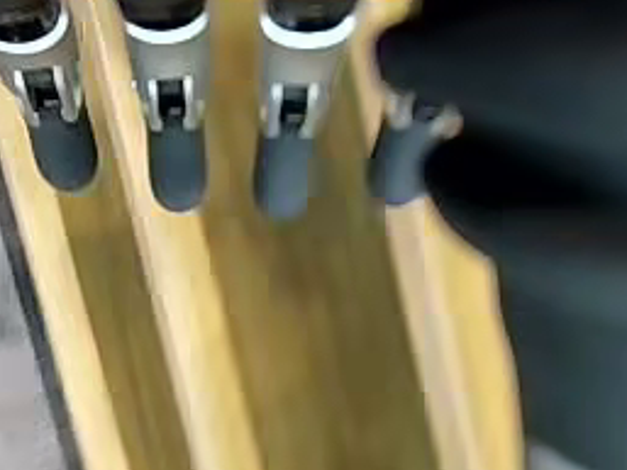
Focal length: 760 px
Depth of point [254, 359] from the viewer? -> 428mm
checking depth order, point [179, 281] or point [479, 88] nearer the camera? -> point [479, 88]
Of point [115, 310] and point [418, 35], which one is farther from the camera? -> point [115, 310]
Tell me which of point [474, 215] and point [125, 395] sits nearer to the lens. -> point [474, 215]
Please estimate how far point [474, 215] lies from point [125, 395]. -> 531mm
